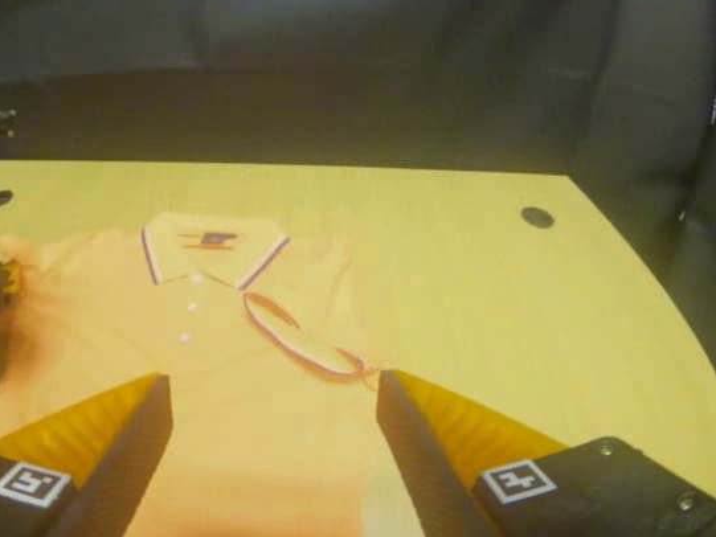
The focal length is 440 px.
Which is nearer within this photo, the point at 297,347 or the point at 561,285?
the point at 297,347

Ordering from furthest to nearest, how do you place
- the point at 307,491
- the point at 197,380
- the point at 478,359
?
the point at 478,359, the point at 197,380, the point at 307,491

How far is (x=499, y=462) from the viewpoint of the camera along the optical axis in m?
0.10

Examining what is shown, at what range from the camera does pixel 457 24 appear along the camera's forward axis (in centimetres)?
50.8

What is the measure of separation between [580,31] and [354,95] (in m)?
0.41

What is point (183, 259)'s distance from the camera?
0.44 meters

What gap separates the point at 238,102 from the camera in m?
0.57

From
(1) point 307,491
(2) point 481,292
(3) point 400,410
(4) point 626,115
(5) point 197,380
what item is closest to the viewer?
(3) point 400,410

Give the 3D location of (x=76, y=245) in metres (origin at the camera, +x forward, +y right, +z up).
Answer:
(0.422, -0.331, 0.020)

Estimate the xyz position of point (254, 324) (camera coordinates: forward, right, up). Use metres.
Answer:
(0.394, -0.096, -0.063)

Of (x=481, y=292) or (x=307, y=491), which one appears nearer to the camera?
(x=307, y=491)

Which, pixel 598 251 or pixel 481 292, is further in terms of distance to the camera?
pixel 598 251

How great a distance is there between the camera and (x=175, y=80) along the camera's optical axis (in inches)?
20.77

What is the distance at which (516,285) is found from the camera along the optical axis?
0.48m

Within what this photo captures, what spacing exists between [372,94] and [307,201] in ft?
0.69

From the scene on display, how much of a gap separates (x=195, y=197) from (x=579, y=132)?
26.10 inches

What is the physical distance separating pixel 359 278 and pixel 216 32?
43.3 cm

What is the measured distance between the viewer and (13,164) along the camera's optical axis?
553mm

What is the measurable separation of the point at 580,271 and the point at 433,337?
246mm

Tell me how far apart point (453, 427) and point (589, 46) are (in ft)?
2.37

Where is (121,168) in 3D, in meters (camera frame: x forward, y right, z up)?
(0.583, -0.378, 0.174)

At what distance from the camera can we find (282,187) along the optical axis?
589 millimetres

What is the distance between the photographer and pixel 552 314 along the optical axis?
45.0 cm
